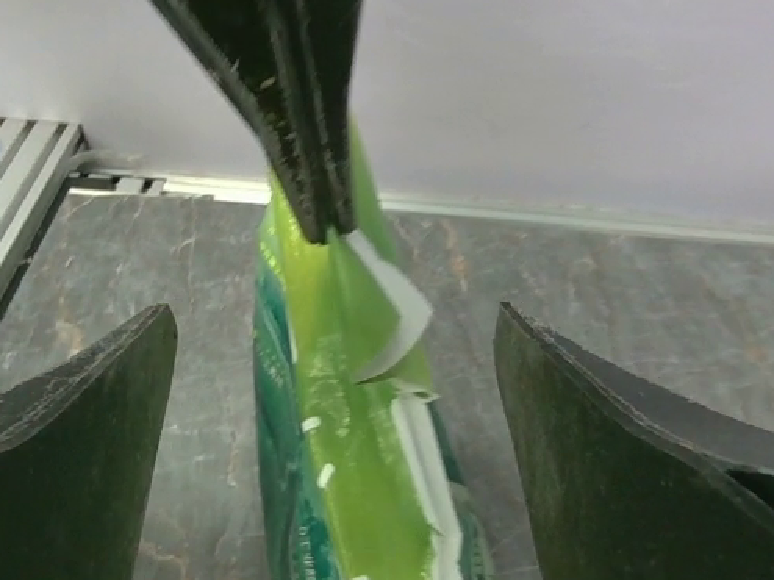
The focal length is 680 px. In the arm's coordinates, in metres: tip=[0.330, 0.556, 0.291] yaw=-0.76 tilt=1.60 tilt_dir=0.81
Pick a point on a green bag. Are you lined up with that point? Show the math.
Green bag: at (376, 537)
Where the gripper would land if lowered straight down: (321, 463)
Gap right in the picture ≈ 0.016 m
Gap up in the picture ≈ -0.022 m
Picture right, in the arm's axes = (cos(yaw), sin(yaw)) = (cos(-0.76), sin(-0.76)) = (0.725, -0.689)
Picture up, in the arm's axes = (-sin(yaw), cos(yaw)) = (0.689, 0.725)
Move = gap right × picture right + gap up × picture up = 0.016 × (0.725, -0.689) + (-0.022) × (0.689, 0.725) = (-0.004, -0.027) m
New position = tip + move = (0.330, 0.556) + (-0.004, -0.027) = (0.326, 0.529) m
Distance to move = √((-0.004)² + (-0.027)²) = 0.027 m
Lined up (within 0.02 m)? 0.027 ≥ 0.02, so no
